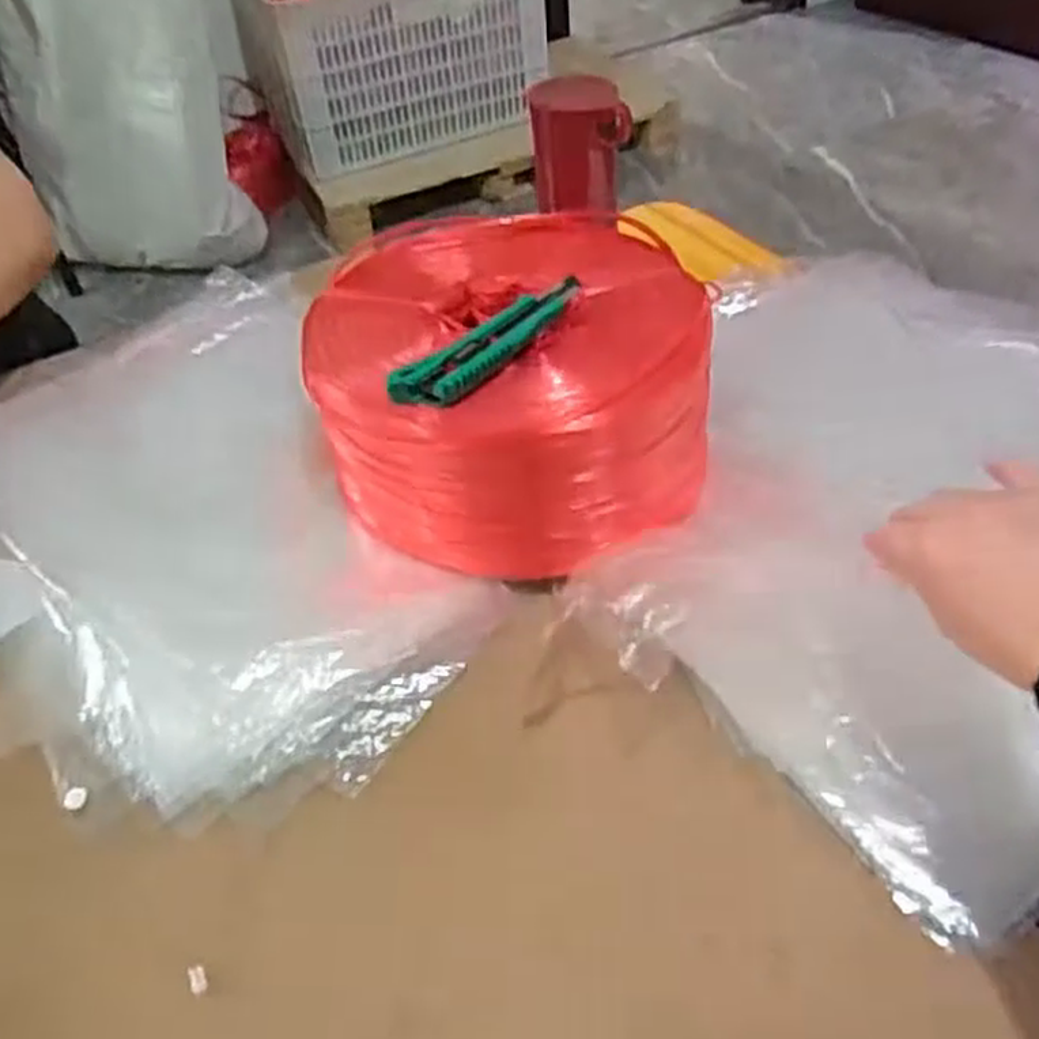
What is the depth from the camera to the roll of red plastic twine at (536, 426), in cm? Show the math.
Opposite edges: (303, 385), (709, 385)
True size across the view ~ 29.2 cm
Apparent size = 709 - 303 = 406 px
Focal length ~ 1000 px
Distance = focal length * true size / apparent size = 1000 * 29.2 / 406 = 71.9 cm
